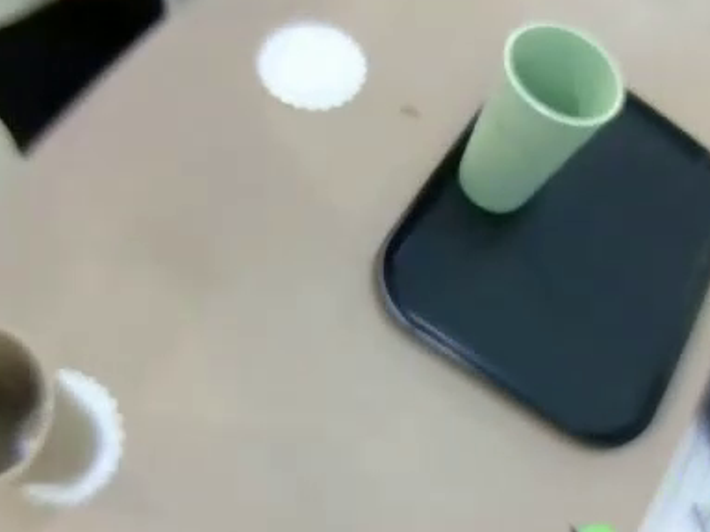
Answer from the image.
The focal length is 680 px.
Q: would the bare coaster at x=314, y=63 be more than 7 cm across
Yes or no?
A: yes
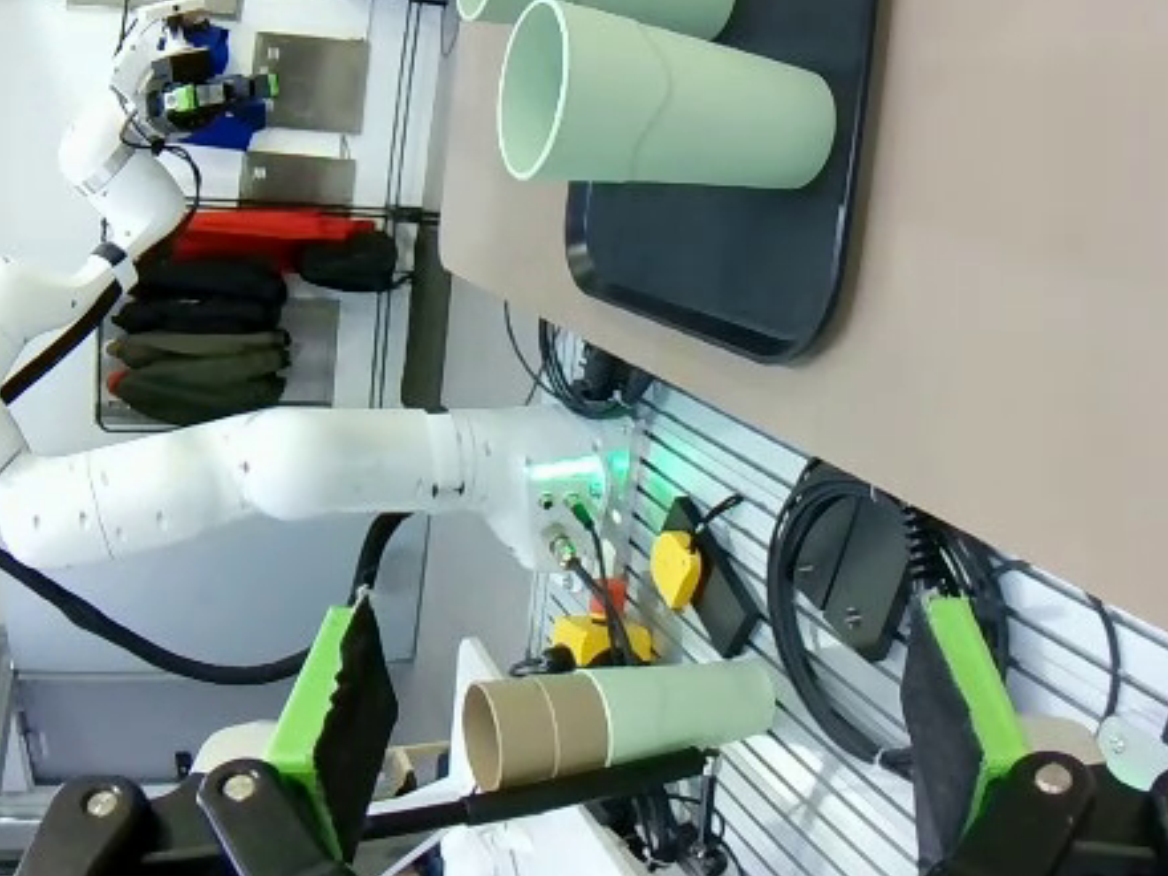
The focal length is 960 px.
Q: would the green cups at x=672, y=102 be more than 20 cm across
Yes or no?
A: no
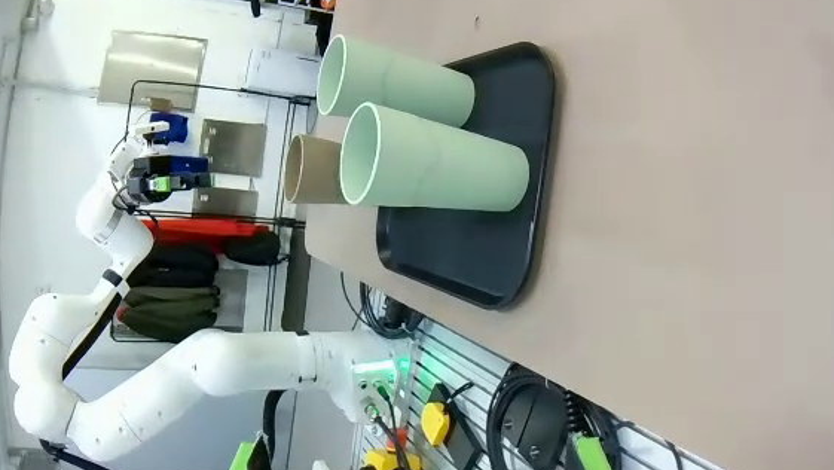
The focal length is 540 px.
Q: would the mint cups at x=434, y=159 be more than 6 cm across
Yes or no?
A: yes
